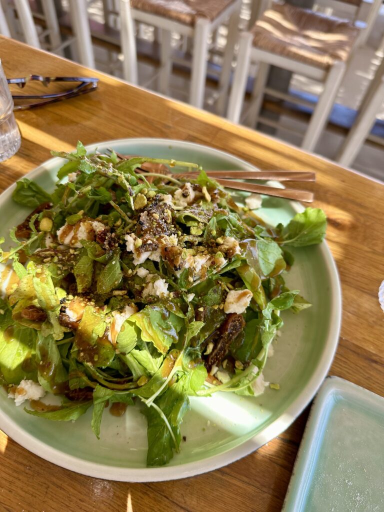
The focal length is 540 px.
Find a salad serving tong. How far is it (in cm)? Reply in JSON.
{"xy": [243, 175], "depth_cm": 53.2}
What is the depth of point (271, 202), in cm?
53.3
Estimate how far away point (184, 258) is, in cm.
42.8
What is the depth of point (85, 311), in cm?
41.7
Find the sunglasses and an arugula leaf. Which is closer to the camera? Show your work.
Sunglasses: at (52, 96), depth ≈ 59.5 cm
Arugula leaf: at (161, 429), depth ≈ 40.5 cm
Comparison: 40.5 < 59.5
Closer: arugula leaf
